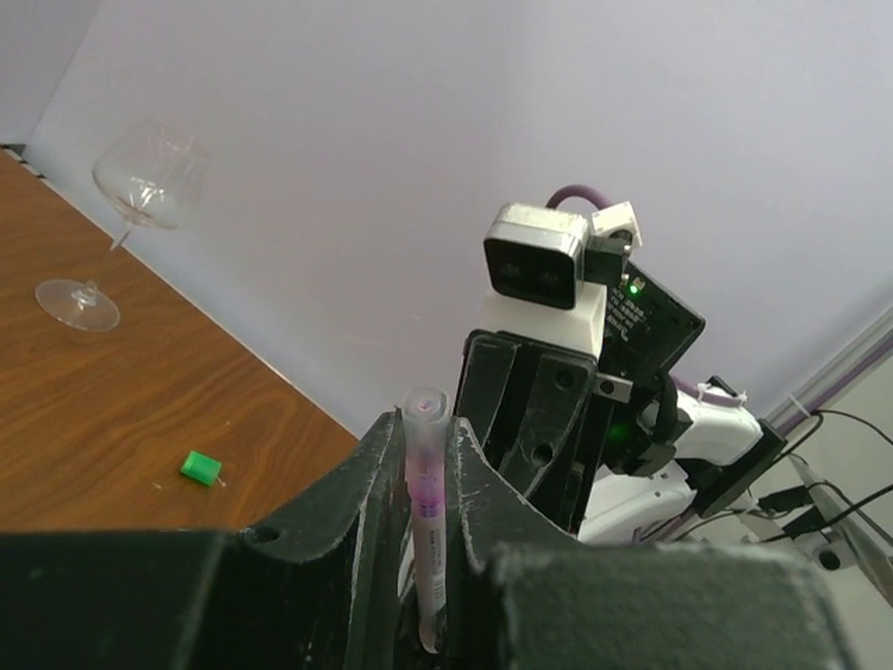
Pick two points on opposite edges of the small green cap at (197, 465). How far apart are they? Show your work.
True size ≈ 3.1 cm
Edges: (185, 460), (217, 475)
Size in pixels = √((217 - 185)² + (475 - 460)²) = 35 px
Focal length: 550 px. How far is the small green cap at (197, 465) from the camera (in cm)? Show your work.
Depth = focal length · true size / size in pixels = 550 · 3.1 / 35 = 48.7 cm
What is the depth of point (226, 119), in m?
0.722
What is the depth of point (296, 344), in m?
0.789
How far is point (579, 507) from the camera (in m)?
0.251
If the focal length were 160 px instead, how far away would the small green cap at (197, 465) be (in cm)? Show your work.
Depth = focal length · true size / size in pixels = 160 · 3.1 / 35 = 14.2 cm
